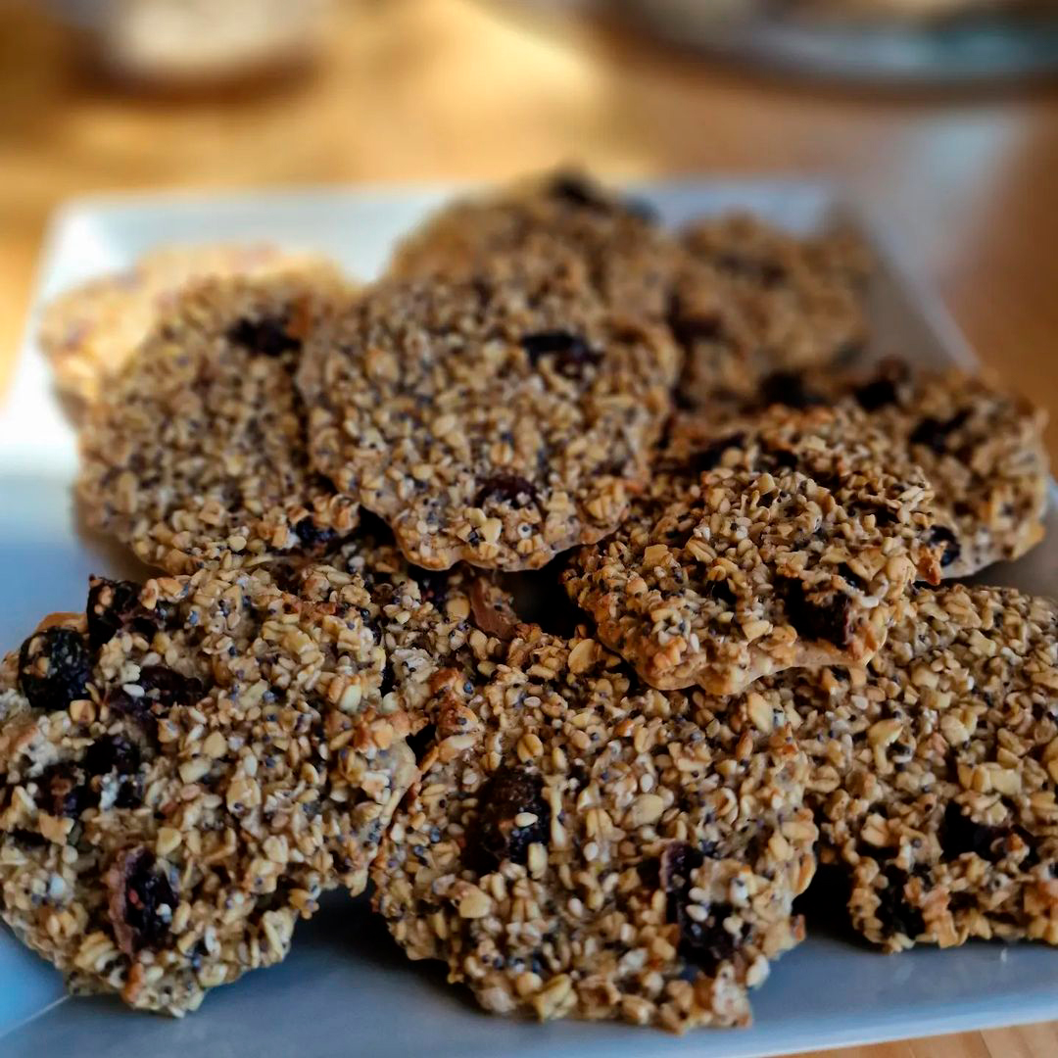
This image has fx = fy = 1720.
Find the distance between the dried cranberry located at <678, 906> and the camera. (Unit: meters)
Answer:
0.25 meters
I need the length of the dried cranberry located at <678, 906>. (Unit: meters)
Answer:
0.02 meters
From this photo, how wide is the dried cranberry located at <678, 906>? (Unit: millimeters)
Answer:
9 millimeters
